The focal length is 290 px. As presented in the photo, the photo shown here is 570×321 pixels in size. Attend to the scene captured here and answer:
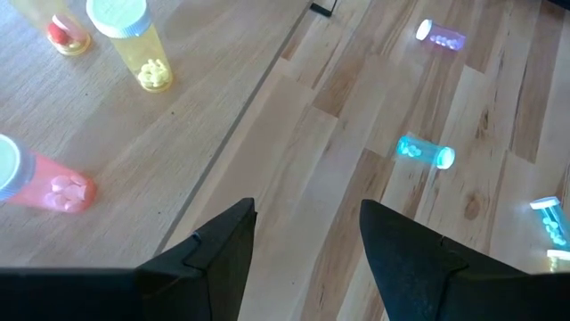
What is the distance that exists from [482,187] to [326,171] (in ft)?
0.668

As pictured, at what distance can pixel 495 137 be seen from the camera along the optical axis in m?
0.388

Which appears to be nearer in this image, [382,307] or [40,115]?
[40,115]

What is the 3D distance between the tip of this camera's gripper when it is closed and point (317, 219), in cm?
22.3

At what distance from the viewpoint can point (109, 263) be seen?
0.157 meters

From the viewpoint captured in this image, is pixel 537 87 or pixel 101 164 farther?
pixel 537 87

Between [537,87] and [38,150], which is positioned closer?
[38,150]

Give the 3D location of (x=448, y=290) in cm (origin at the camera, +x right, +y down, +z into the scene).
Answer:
(3.4, 2.6, 6.0)

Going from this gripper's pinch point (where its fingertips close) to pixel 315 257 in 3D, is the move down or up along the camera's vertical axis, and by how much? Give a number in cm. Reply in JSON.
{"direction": "down", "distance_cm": 8.4}

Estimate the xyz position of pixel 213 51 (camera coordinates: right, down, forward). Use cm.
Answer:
(-5.2, -7.8, 20.2)

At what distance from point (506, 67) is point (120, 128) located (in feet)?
1.674

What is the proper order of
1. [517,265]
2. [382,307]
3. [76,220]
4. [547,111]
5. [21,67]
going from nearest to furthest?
1. [76,220]
2. [21,67]
3. [382,307]
4. [517,265]
5. [547,111]

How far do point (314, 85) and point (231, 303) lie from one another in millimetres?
335

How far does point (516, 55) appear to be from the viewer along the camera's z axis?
1.422 ft

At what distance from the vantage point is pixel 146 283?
1.38 inches

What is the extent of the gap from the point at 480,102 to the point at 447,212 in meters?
0.171

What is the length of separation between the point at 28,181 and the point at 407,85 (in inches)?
15.89

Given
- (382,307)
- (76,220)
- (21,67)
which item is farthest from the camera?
(382,307)

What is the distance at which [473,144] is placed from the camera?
38.1 cm

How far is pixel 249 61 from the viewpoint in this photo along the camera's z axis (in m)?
0.203

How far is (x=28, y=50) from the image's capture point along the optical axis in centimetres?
18.5

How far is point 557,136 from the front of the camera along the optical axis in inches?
15.78

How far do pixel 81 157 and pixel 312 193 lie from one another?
22.7 centimetres

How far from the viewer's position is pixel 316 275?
310 millimetres

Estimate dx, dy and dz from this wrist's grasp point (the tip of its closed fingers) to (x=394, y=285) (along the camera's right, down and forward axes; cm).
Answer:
(2.0, 1.6, -2.8)

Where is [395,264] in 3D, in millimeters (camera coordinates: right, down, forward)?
(30, 28, 80)

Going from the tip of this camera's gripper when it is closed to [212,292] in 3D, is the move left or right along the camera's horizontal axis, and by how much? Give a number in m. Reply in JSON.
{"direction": "left", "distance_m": 0.025}
